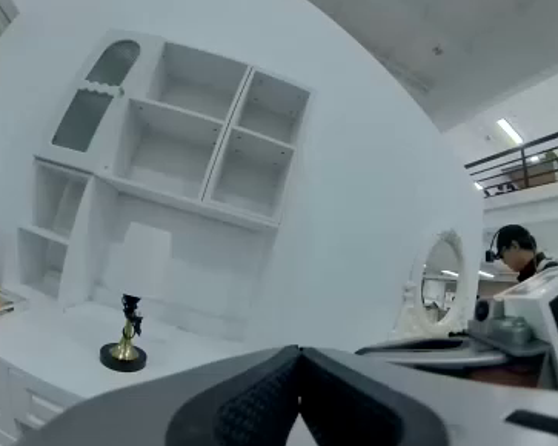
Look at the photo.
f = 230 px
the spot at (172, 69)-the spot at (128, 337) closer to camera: the spot at (128, 337)
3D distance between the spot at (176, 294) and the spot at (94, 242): 405 mm
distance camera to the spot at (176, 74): 1035 mm
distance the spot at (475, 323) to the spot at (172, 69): 1399 mm
